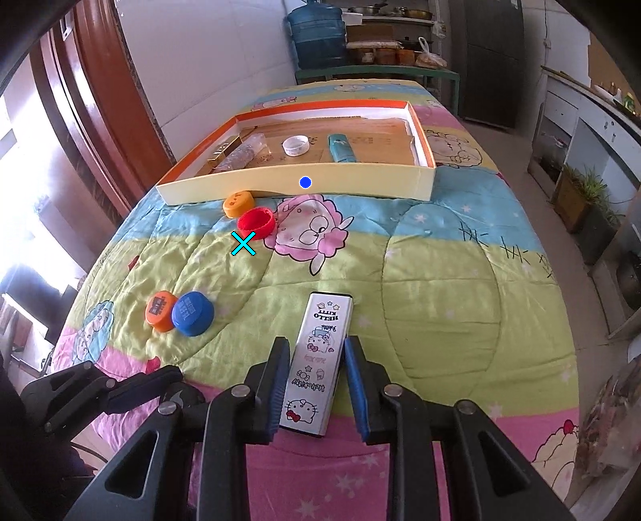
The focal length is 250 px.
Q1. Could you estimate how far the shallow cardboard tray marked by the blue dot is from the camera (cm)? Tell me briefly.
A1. 20.0 centimeters.

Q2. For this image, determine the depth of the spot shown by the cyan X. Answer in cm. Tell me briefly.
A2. I'd say 18.9 centimeters.

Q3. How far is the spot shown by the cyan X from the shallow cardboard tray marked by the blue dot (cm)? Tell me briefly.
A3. ~7.3 centimeters

